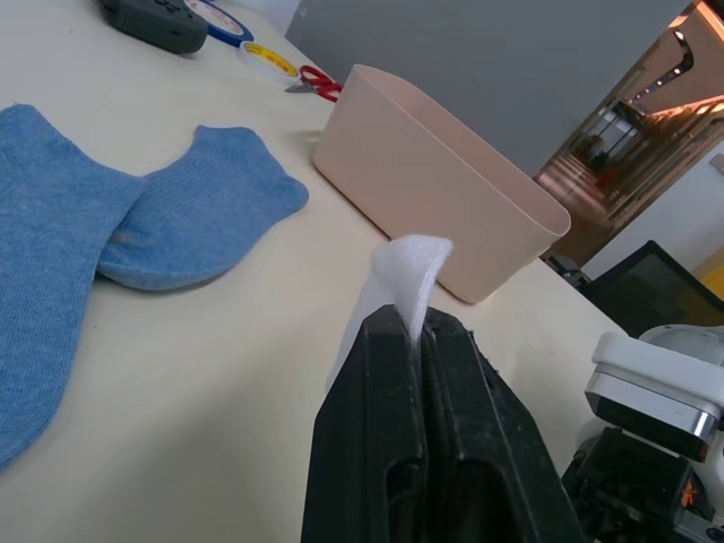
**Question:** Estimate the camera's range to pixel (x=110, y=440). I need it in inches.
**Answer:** 6.5 in

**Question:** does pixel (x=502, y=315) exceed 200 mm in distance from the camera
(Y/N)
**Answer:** Y

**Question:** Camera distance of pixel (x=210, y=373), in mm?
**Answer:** 209 mm

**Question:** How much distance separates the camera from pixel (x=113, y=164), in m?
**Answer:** 0.273 m

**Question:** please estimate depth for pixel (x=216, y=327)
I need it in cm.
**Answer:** 23.2 cm

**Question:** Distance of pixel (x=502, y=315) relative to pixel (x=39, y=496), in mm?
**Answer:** 381 mm

